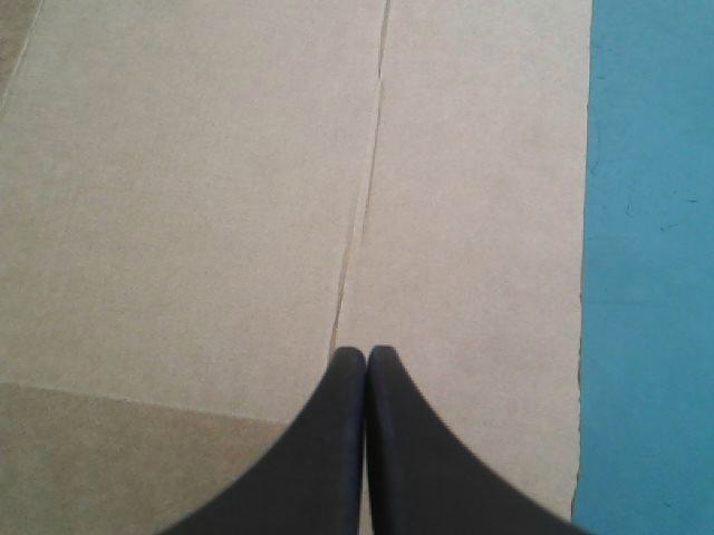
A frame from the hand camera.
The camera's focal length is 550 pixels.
[INFO] further back: the spot at (324, 428) or the spot at (695, 241): spot at (695, 241)
[INFO] Distance (the spot at (602, 146), the spot at (509, 40)) (millimetres): 71
[INFO] the spot at (602, 146) camera depth (millimetres): 252
[INFO] the spot at (383, 64) vs the spot at (645, 376) farther: spot at (383, 64)
[INFO] lens-to-spot at (509, 40) distance (millimetres): 275
[INFO] depth of the spot at (320, 242) (millimetres): 246
